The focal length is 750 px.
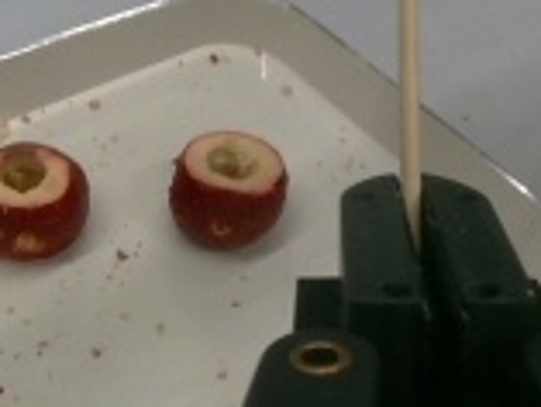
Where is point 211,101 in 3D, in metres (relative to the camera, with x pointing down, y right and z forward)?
(-0.032, -0.018, 0.237)

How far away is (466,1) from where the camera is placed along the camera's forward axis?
30.7 cm

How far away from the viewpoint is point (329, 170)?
224 millimetres

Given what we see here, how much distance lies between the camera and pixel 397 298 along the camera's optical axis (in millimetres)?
71

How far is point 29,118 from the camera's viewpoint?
22.0cm

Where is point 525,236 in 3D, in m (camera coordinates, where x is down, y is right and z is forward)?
(0.009, 0.072, 0.206)

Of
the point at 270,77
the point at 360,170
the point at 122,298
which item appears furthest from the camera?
the point at 270,77

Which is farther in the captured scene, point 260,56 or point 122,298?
point 260,56

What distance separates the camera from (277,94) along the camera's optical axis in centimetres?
24.3

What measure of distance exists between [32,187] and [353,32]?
5.60 inches

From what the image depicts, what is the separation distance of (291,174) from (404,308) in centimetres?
15.1

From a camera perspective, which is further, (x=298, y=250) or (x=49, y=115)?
(x=49, y=115)

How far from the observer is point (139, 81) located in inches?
9.37

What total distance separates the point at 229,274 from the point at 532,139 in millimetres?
125

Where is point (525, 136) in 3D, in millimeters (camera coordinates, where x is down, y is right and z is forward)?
(-23, 89, 254)

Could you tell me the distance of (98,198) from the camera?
0.204 m

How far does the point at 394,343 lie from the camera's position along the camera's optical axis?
2.76 inches

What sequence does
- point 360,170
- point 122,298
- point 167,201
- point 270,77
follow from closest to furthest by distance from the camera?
point 122,298 → point 167,201 → point 360,170 → point 270,77

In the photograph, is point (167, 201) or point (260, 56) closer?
point (167, 201)

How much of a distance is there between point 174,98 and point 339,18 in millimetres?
83

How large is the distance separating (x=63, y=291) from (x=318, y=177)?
80mm

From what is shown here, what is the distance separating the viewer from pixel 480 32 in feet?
0.961
